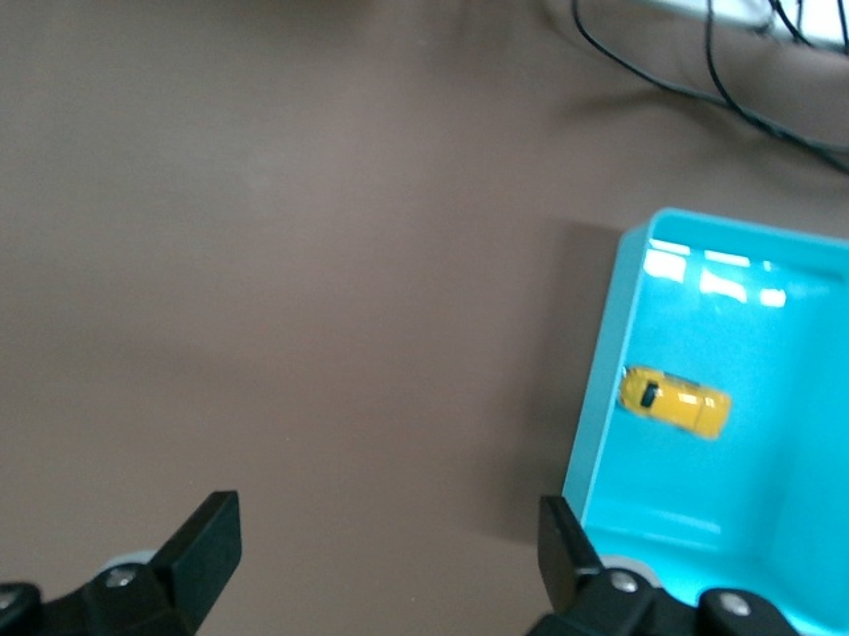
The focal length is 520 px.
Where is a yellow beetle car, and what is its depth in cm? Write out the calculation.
Pixel: (661, 396)
Edges: (667, 422), (681, 378)
Size in pixels = sqrt((681 - 667)^2 + (422 - 378)^2) = 46 px
Physical size: about 4.4 cm
Distance from the camera = focal length * physical size / size in pixels = 520 * 4.4 / 46 = 49.7 cm
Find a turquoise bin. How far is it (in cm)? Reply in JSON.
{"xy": [730, 305], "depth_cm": 49.9}
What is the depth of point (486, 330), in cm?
51.3
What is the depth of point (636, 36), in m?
0.480
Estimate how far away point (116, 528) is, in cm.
55.2
